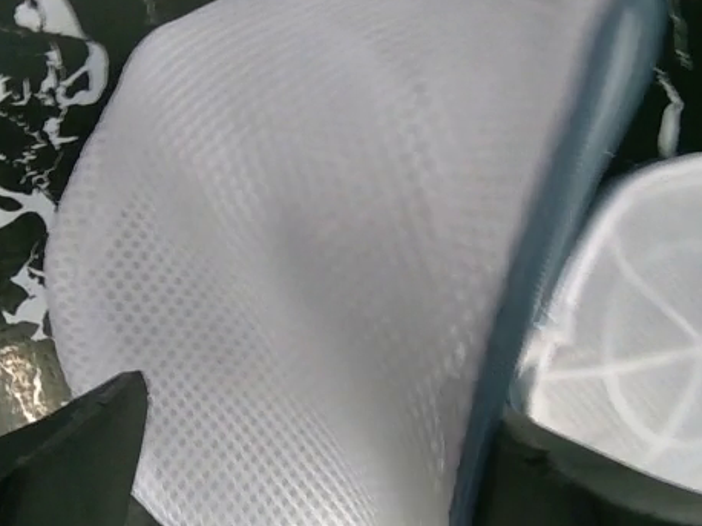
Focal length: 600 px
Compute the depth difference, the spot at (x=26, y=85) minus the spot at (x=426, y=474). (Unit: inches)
The additional distance from the camera to the spot at (x=26, y=85), beyond the spot at (x=426, y=474), is 2.3 inches.

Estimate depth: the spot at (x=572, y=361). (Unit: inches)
The distance between the lens and the spot at (x=572, y=361) is 9.7 inches.

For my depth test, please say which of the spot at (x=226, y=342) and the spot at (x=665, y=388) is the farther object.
Looking at the spot at (x=226, y=342) and the spot at (x=665, y=388), the one further back is the spot at (x=665, y=388).

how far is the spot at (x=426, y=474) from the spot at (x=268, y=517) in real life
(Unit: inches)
A string stretched from the spot at (x=268, y=517) to the spot at (x=426, y=474) would measure 2.0 inches.

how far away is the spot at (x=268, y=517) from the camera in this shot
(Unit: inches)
In camera coordinates, the spot at (x=268, y=517) has a depth of 6.2 inches.

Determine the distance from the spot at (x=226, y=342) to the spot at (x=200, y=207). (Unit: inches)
distance from the spot at (x=226, y=342) to the spot at (x=200, y=207) is roughly 1.6 inches

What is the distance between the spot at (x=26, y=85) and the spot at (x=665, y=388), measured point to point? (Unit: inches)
The vector from the spot at (x=26, y=85) to the spot at (x=665, y=388) has a length of 10.9 inches.

